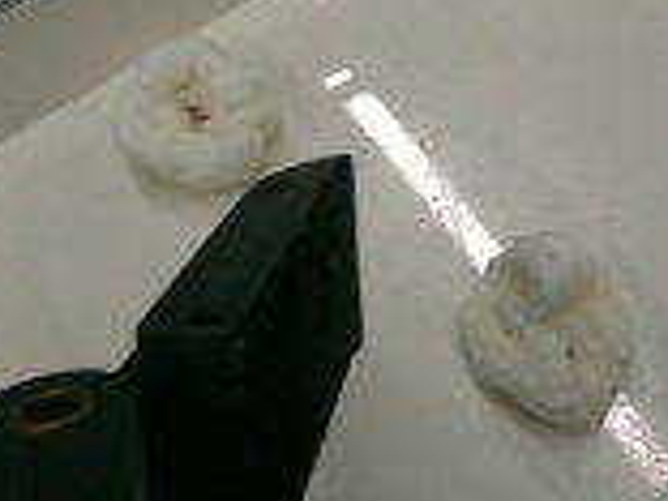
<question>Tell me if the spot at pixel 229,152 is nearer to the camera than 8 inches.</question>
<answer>yes</answer>
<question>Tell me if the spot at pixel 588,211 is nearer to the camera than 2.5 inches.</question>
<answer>no</answer>
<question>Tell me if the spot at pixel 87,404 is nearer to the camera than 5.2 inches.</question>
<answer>yes</answer>
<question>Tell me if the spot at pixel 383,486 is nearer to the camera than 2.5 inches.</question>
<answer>no</answer>
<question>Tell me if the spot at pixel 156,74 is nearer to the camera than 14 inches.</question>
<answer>yes</answer>
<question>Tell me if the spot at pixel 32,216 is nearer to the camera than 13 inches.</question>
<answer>yes</answer>
